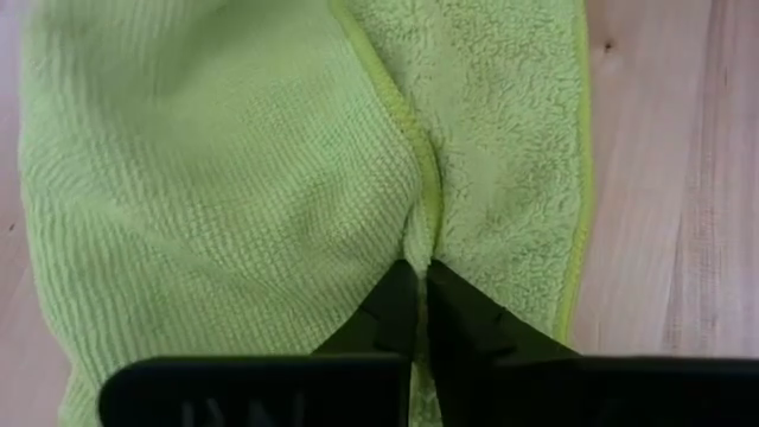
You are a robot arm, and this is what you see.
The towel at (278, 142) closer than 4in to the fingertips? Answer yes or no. Yes
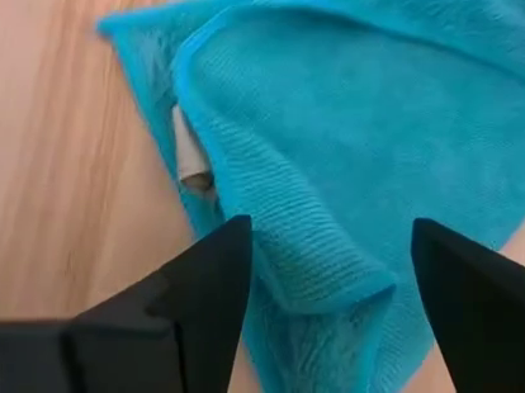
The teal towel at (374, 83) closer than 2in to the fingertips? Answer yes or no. No
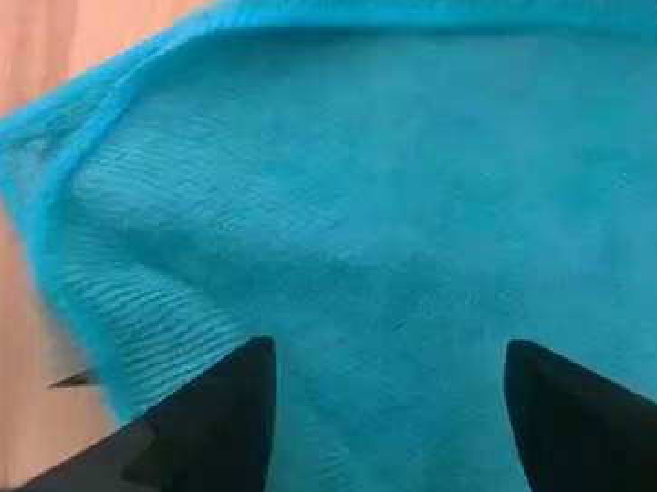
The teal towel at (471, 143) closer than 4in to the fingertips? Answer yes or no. Yes
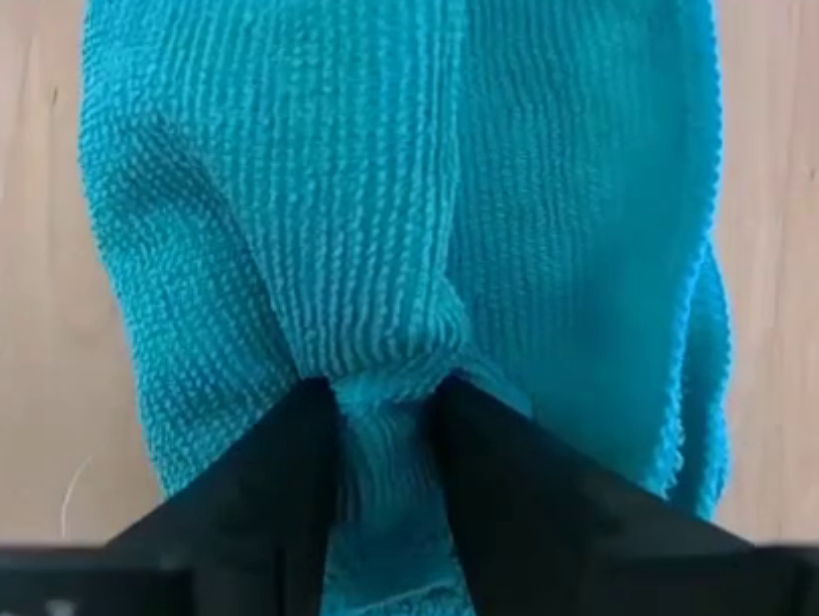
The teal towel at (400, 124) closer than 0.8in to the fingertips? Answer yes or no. No
